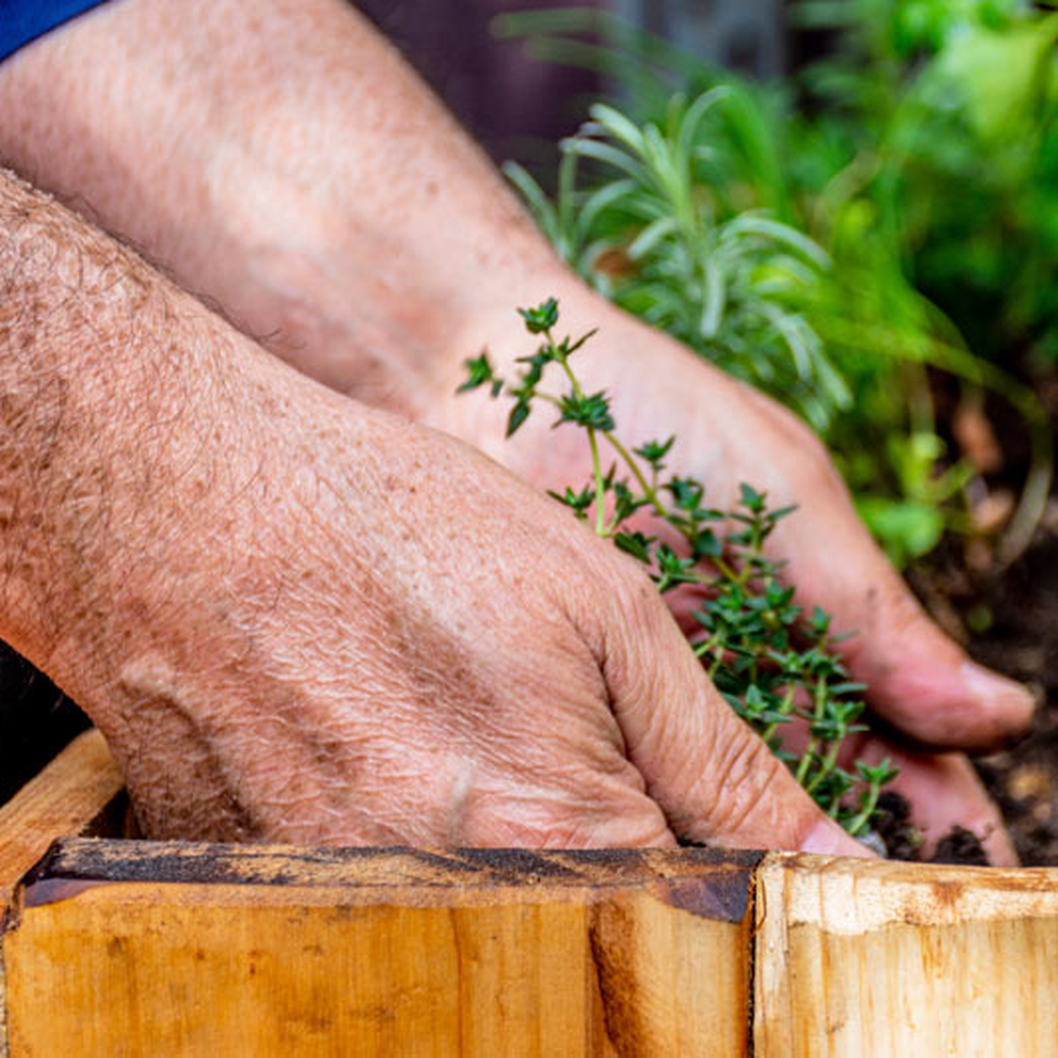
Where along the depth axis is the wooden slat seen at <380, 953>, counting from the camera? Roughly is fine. 32 centimetres
